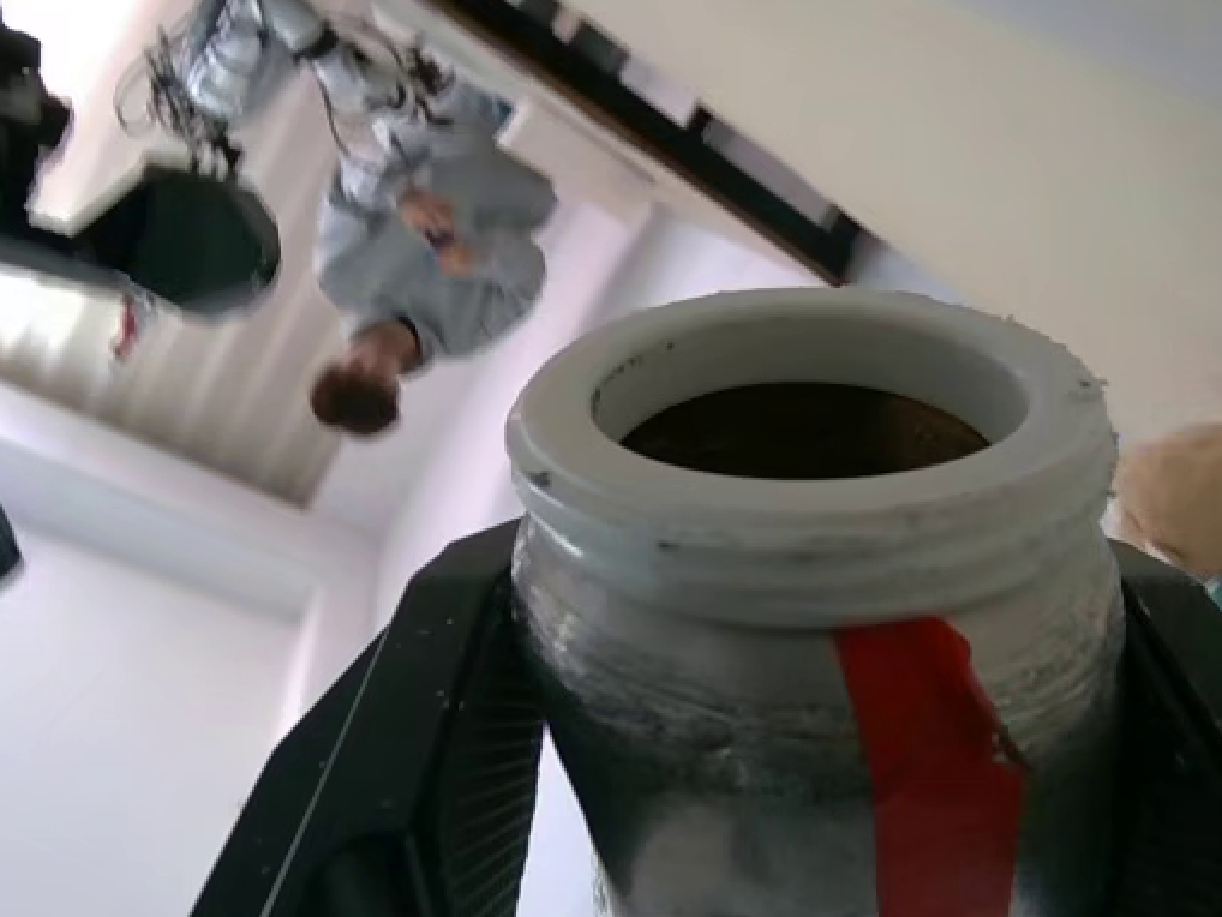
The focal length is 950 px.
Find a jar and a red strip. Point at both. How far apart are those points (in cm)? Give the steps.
Jar: at (822, 620), depth: about 5.9 cm
Red strip: at (949, 781), depth: about 6.1 cm
Gap across the image: about 1.4 cm
Depth gap = 6.1 - 5.9 = 0.2 cm
Distance = sqrt(gap across the image^2 + depth gap^2) = sqrt(1.4^2 + 0.2^2) = 1.4 cm
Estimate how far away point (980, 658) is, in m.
0.061
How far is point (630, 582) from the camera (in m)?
0.062
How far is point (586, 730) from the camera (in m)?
0.069
